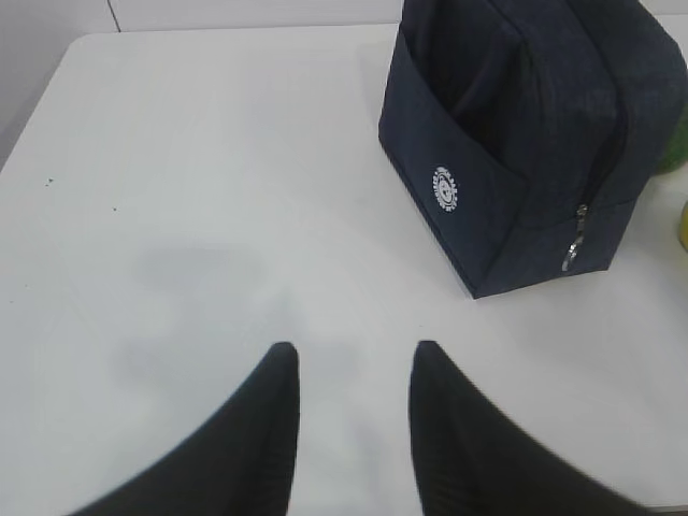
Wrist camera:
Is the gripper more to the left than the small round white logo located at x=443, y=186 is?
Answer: yes
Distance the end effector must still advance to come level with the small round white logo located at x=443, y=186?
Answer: 28.8cm
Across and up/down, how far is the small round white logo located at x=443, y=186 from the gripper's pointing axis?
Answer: right 7.1cm; down 3.3cm
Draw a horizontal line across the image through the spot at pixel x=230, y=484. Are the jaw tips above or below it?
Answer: above
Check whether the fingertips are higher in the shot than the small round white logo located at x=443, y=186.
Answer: no
